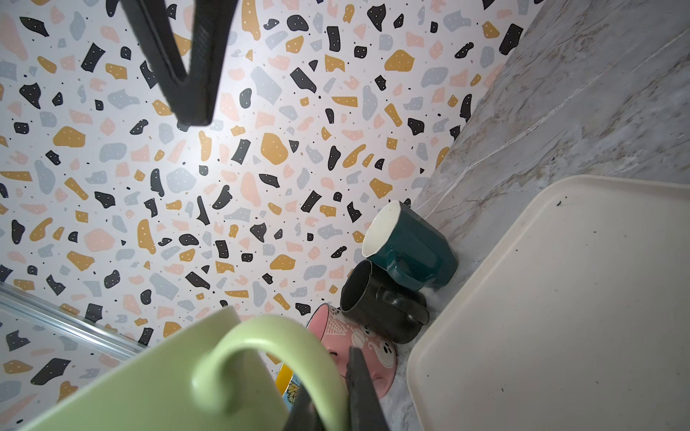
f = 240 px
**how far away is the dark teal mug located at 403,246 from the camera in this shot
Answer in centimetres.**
The dark teal mug located at 403,246 sits about 29.4 cm away.

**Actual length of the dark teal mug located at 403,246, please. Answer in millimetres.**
It's about 129 mm long.

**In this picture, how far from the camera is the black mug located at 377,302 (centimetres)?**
31.3 cm or so.

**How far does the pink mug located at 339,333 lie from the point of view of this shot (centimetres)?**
Maybe 31.1 cm.

